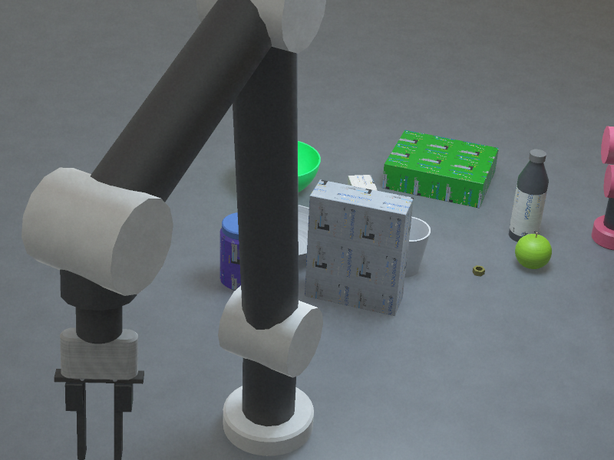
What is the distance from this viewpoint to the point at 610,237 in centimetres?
204.5

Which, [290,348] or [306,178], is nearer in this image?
[290,348]

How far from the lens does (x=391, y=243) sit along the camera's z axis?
1.783 meters

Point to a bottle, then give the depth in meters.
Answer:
(529, 197), 2.014 meters

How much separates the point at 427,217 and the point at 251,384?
72.0cm

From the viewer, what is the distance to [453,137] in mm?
2425

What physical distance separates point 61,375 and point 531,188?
1.110 metres

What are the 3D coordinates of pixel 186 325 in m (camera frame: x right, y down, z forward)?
(-0.201, 0.159, 1.811)

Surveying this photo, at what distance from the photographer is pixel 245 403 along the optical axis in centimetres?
156.7

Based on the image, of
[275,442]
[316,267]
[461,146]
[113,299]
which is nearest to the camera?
[113,299]

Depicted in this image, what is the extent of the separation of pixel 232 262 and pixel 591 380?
0.622 metres

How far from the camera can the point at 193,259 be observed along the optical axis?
1.975m

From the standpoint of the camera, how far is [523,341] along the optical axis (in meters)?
1.813

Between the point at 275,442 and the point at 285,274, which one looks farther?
the point at 275,442

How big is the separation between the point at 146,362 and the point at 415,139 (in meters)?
0.839

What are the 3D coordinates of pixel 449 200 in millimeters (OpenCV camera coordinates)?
(286, -59, 2184)

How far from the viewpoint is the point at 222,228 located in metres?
1.856

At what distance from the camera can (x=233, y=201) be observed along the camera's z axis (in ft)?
7.066
